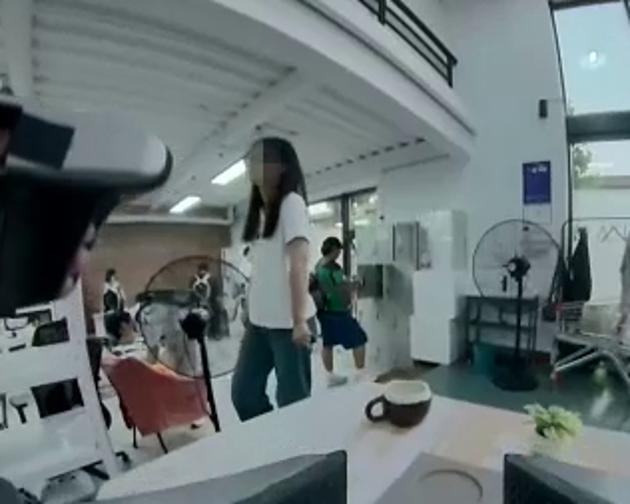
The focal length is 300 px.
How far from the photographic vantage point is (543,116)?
2668 millimetres

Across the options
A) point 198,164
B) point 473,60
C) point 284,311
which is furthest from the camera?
point 198,164

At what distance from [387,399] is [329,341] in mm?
2909

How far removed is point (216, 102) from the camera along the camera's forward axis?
10.357ft

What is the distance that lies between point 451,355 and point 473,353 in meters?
0.265

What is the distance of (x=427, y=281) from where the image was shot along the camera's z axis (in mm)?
3204

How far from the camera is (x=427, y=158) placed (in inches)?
148.68

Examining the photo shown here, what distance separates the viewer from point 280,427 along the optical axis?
579 millimetres

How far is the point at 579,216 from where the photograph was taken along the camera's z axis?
8.045 feet

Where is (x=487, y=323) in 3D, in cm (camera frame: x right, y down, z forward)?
(188.6, 76.6, 292.2)

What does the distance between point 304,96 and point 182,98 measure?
123.2cm

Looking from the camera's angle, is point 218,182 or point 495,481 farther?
point 218,182

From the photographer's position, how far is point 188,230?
6.366 metres

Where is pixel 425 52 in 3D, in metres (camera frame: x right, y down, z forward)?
(1.095, -2.372, 3.183)

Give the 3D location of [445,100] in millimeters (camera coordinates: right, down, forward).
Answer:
(1222, -1619, 2864)

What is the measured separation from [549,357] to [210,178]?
526.8 centimetres

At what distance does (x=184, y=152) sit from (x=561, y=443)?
16.409ft

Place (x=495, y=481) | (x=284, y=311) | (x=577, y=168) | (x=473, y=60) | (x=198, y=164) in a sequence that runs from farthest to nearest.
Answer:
(x=198, y=164) > (x=473, y=60) > (x=577, y=168) > (x=284, y=311) > (x=495, y=481)

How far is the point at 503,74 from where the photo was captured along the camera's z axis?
3033 mm

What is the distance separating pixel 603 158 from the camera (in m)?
2.272

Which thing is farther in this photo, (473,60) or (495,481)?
(473,60)

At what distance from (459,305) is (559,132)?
7.395ft
